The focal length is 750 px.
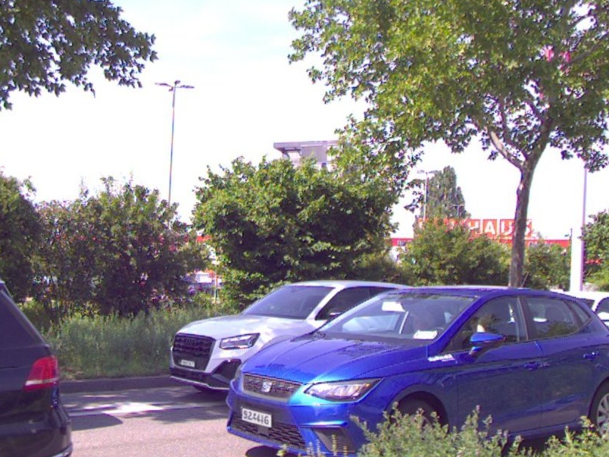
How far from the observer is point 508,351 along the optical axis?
6.42 m

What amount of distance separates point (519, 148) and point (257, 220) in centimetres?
743

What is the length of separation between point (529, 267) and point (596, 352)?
963 inches

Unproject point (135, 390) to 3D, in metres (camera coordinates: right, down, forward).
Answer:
(-2.22, 2.05, 9.56)

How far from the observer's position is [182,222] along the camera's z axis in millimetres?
20739

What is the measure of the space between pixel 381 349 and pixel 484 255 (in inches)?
933

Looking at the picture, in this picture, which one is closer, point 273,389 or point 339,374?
point 339,374

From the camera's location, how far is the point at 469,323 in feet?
22.5

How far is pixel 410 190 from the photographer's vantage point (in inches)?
885

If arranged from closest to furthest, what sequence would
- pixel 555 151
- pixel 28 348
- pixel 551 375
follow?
pixel 28 348 → pixel 551 375 → pixel 555 151

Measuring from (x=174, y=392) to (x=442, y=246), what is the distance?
19869mm

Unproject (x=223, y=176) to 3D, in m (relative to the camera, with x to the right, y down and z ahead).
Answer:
(-2.62, -1.60, 23.84)

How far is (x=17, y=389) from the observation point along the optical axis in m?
3.97

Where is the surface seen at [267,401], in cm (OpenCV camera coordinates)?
(-29, 127, 566)

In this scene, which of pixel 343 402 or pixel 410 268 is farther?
pixel 410 268

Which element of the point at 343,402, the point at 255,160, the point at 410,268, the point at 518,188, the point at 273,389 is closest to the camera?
the point at 343,402

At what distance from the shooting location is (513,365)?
6391mm

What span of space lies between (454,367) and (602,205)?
38036 millimetres

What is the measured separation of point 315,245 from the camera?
22.0 metres

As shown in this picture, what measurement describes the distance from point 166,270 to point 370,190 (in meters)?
6.62

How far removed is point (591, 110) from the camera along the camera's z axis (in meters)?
18.7

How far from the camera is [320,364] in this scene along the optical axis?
18.2ft

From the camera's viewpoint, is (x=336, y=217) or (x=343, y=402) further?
(x=336, y=217)
